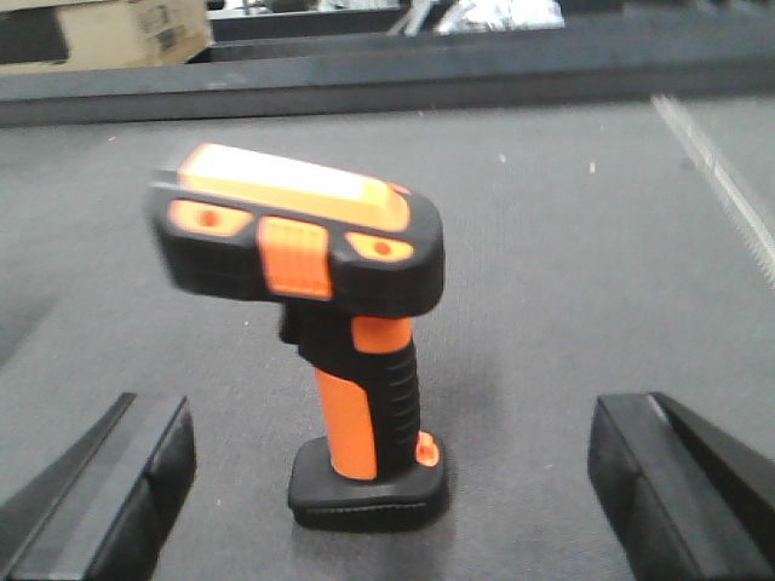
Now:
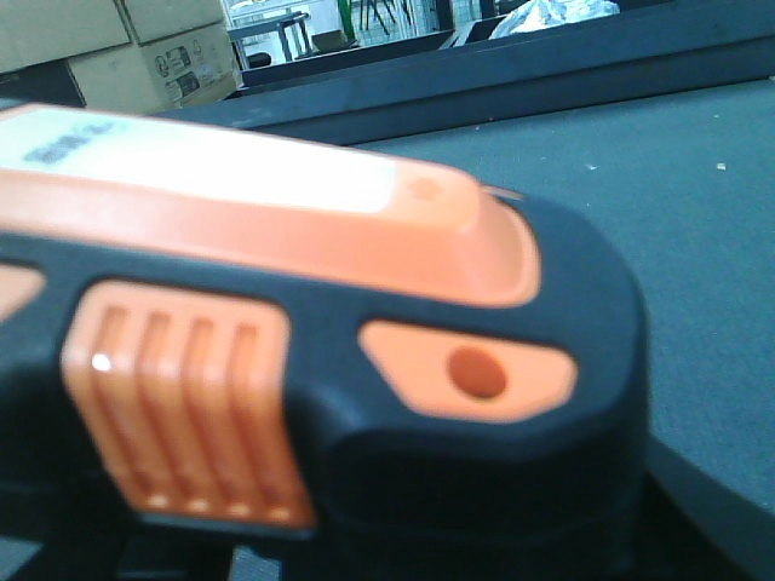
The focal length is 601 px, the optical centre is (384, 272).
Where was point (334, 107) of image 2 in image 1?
[302, 81]
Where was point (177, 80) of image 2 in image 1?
[156, 36]
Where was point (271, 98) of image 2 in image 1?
[247, 67]
